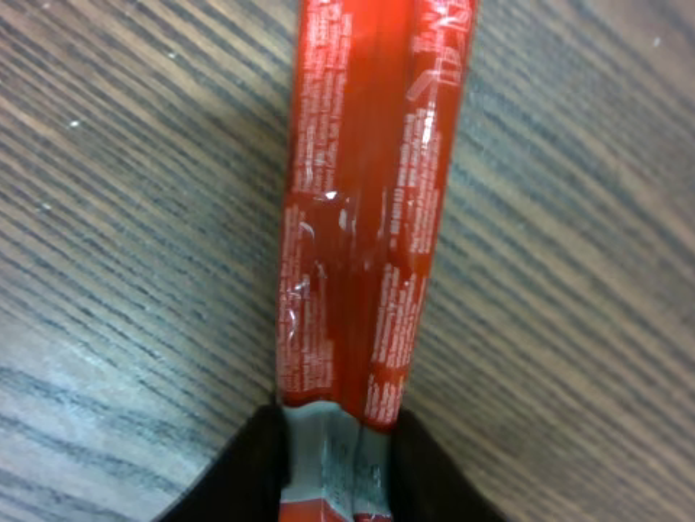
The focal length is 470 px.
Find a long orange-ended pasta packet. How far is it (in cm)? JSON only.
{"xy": [384, 50], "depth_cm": 8.5}
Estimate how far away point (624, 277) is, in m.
0.10
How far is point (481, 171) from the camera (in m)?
0.09
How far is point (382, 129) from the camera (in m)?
0.09
